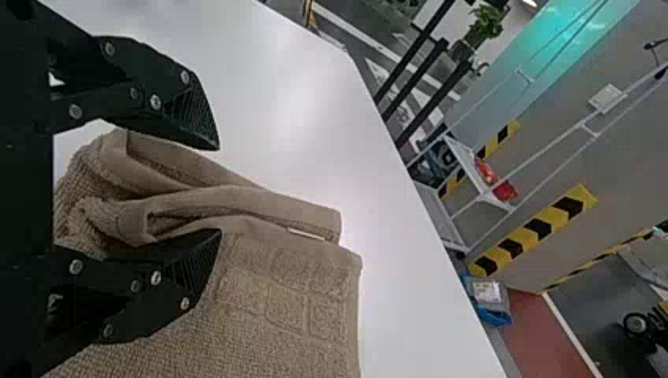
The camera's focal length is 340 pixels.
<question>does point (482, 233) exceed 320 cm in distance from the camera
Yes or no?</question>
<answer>no</answer>
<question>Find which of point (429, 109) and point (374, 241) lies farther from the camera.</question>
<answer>point (429, 109)</answer>
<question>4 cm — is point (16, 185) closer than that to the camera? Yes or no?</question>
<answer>no</answer>
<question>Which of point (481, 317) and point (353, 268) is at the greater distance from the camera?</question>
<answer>point (481, 317)</answer>
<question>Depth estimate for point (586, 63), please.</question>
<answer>approx. 190 cm</answer>
